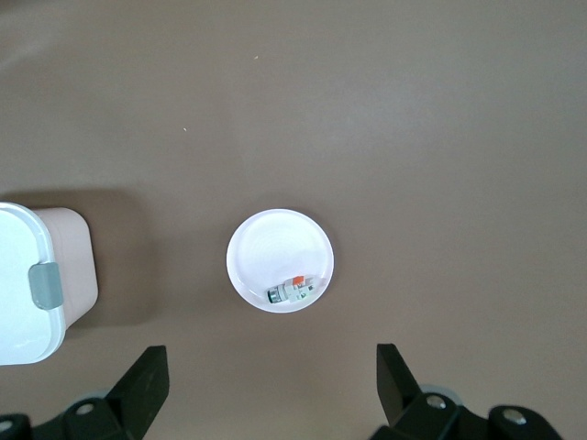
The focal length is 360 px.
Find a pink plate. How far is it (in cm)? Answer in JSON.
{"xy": [275, 247], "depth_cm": 61.6}
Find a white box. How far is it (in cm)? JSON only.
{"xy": [16, 274], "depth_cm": 49.0}
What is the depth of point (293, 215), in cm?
60.0
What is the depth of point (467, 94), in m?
0.566
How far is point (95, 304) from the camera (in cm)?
65.5
